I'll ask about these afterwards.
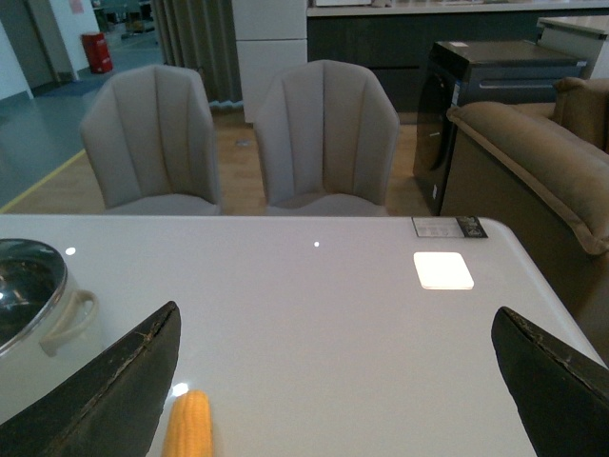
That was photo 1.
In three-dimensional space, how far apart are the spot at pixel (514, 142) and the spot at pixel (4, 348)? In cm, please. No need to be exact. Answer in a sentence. The distance is about 145 centimeters.
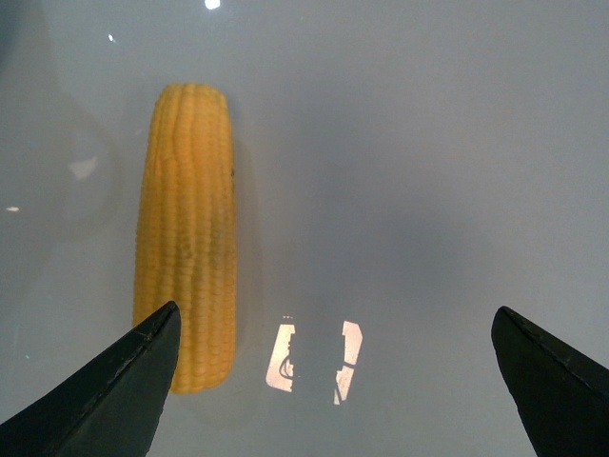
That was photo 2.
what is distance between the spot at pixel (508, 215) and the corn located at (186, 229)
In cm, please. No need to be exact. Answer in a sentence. My estimate is 19 centimeters.
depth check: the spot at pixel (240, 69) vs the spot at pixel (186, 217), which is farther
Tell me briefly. The spot at pixel (240, 69).
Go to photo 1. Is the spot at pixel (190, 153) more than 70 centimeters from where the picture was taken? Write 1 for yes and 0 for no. 1
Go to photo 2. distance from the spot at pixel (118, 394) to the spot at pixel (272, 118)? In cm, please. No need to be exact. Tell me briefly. Around 19 centimeters.
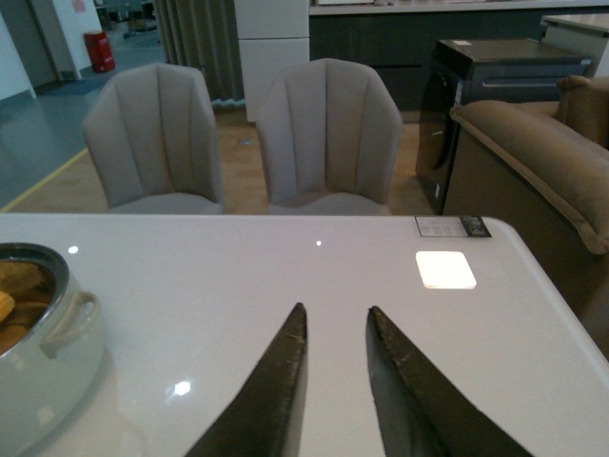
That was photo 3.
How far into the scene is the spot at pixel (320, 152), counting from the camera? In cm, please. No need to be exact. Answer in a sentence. It's 135 centimeters away.
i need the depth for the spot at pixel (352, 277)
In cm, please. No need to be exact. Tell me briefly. About 65 centimeters from the camera.
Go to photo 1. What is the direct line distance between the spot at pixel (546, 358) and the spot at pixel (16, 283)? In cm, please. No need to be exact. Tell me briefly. 57 centimeters or so.
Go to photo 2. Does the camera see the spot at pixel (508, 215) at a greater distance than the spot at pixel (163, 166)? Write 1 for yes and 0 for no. 1
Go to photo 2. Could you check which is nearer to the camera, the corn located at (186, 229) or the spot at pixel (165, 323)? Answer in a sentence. The spot at pixel (165, 323) is closest.
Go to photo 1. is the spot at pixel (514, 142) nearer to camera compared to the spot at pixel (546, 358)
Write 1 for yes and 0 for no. 0
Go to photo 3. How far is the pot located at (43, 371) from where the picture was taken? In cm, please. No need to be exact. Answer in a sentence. I'd say 37 centimeters.
